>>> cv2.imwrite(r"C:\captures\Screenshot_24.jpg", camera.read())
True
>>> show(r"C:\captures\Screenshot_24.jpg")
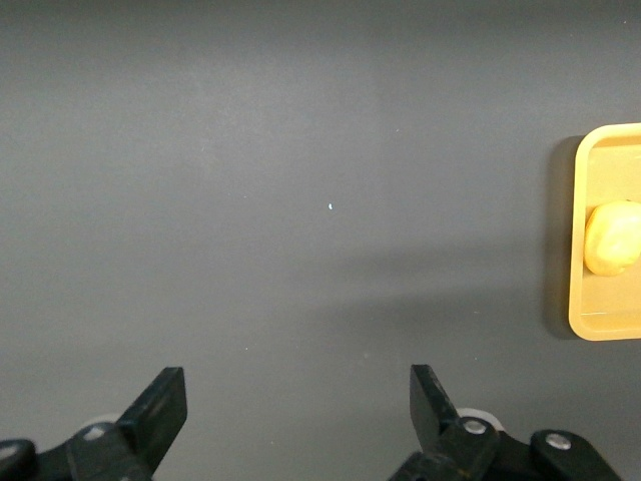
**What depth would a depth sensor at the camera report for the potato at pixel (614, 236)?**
43.8 cm

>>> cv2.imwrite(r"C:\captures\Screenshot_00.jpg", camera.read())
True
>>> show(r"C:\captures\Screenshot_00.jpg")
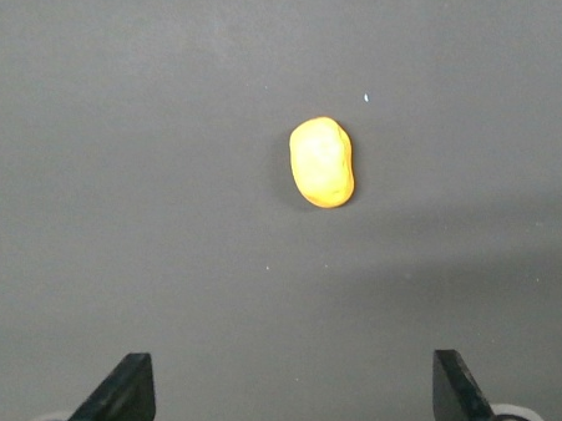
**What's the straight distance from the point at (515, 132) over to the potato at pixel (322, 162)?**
21.2 cm

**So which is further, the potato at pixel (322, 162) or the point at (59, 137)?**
The point at (59, 137)

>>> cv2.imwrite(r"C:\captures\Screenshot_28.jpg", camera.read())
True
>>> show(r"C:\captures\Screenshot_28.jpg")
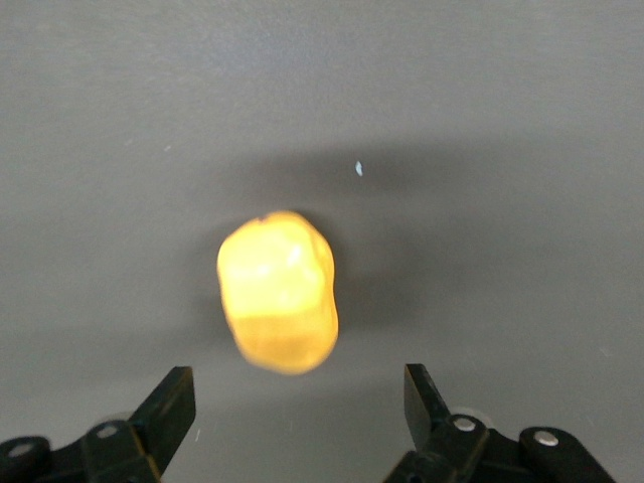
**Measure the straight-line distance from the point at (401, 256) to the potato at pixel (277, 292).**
9.3 cm

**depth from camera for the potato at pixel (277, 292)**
19.1 cm

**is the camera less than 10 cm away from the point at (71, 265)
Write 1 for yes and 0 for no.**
0

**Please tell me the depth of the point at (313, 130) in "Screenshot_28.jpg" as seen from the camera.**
21.6 cm

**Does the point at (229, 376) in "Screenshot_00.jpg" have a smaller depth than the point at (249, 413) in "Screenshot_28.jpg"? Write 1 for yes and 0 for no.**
0

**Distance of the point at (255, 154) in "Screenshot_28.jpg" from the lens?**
21.7 cm

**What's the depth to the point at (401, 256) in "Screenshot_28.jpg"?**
24.7 cm

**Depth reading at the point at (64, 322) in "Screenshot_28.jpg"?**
24.1 cm

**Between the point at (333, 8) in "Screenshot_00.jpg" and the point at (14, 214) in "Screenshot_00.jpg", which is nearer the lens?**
The point at (333, 8) in "Screenshot_00.jpg"

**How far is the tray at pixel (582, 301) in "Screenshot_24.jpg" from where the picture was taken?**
50.0 cm

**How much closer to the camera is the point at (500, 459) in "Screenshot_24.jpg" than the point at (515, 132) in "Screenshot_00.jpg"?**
39.2 cm

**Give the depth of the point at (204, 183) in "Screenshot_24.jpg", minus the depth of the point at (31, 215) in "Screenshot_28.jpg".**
26.2 cm

